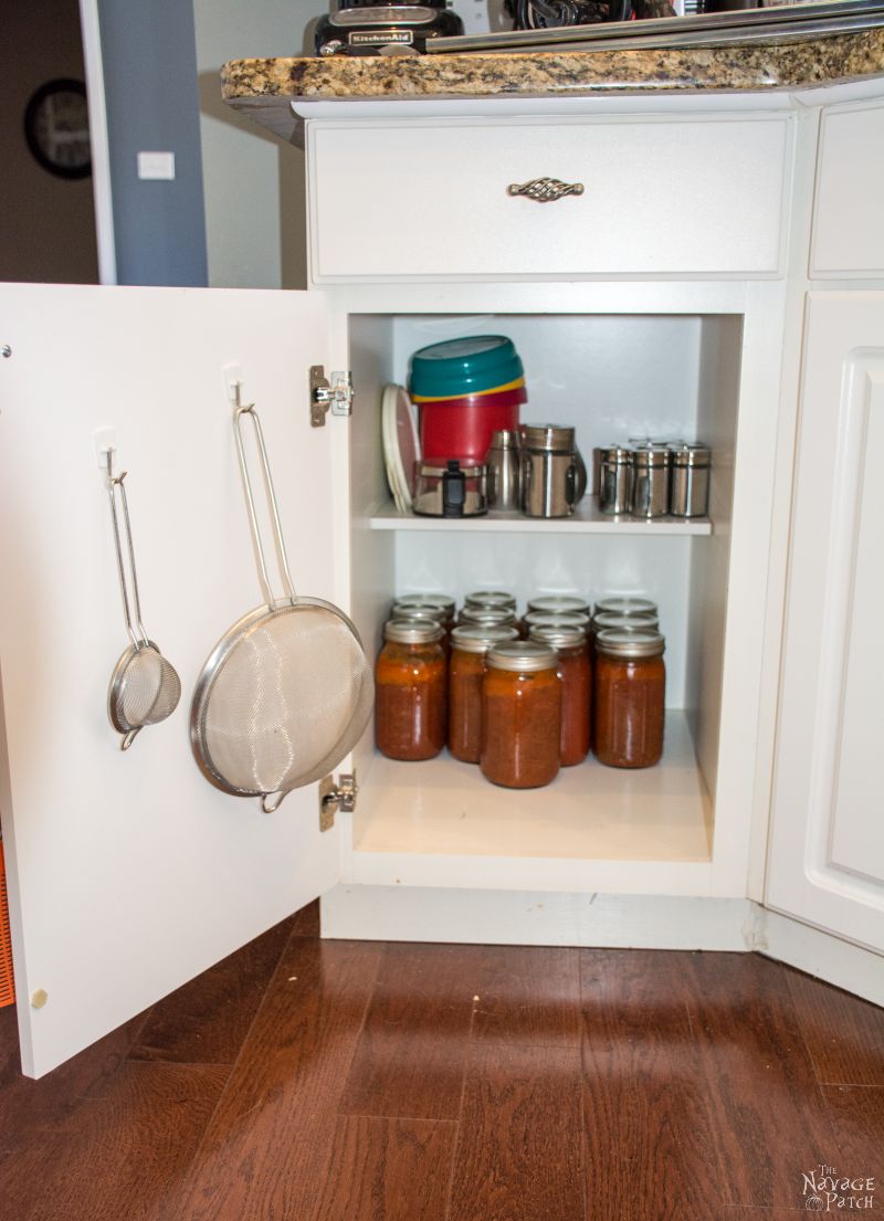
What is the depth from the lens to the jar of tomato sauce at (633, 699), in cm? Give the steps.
Edge pixels: (631, 630), (628, 769)
Physical size across the line of sight ~ 19.8 cm
Apparent size = sqrt((631 - 628)**2 + (769 - 630)**2) = 139 px
Focal length ~ 1140 px
Depth = focal length * physical size / apparent size = 1140 * 19.8 / 139 = 162.4 cm
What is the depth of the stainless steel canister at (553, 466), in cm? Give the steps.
Edge pixels: (553, 425), (553, 519)
Physical size across the line of sight ~ 12.5 cm
Apparent size = 519 - 425 = 94 px
Depth = focal length * physical size / apparent size = 1140 * 12.5 / 94 = 151.6 cm
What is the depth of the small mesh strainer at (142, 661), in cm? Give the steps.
Edge pixels: (121, 470), (125, 751)
Physical size across the line of sight ~ 24.5 cm
Apparent size = sqrt((125 - 121)**2 + (751 - 470)**2) = 281 px
Depth = focal length * physical size / apparent size = 1140 * 24.5 / 281 = 99.4 cm
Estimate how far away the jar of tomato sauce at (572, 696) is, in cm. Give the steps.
Edge pixels: (548, 626), (582, 763)
Physical size across the line of sight ~ 20.0 cm
Apparent size = sqrt((582 - 548)**2 + (763 - 626)**2) = 141 px
Depth = focal length * physical size / apparent size = 1140 * 20.0 / 141 = 161.7 cm
